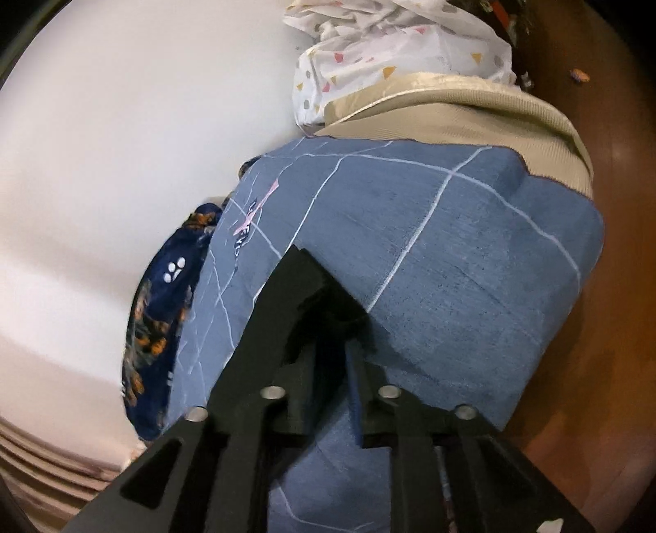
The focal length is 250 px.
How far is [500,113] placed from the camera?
19.6 cm

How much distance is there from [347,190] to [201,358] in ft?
1.220

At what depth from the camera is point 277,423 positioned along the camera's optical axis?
0.220 feet

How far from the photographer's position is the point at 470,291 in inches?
3.96

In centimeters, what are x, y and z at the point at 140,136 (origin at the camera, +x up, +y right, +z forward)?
(37.2, -49.0, 44.1)

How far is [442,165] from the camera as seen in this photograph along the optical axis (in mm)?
130

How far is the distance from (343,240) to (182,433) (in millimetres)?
151

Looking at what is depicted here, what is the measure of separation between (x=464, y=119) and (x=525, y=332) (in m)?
0.256

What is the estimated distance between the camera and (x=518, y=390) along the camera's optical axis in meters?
0.080

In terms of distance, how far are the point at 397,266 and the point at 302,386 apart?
0.265 ft

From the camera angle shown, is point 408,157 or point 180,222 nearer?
point 408,157

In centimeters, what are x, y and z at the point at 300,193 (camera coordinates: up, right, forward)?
(9.2, -2.9, 26.0)

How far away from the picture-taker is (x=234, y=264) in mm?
371

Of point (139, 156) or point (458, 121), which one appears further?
point (139, 156)

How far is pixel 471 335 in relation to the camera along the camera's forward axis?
9.6 centimetres

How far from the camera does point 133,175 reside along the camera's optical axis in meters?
0.477

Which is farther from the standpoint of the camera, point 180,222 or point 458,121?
point 180,222

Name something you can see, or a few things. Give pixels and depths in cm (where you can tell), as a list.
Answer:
- white patterned cloth [390, 41]
- sheet [451, 267]: 10.8 cm
- pants [287, 295]
- beige cover [472, 111]: 21.5 cm
